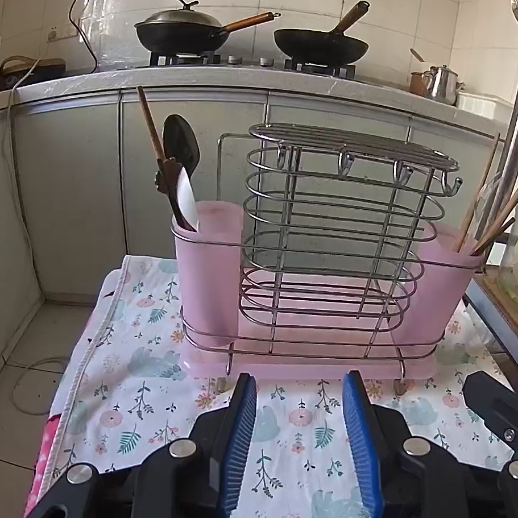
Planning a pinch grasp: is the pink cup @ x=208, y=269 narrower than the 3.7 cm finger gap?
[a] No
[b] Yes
a
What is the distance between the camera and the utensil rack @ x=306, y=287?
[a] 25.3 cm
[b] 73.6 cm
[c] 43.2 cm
c
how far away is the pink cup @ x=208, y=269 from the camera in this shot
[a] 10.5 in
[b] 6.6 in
a
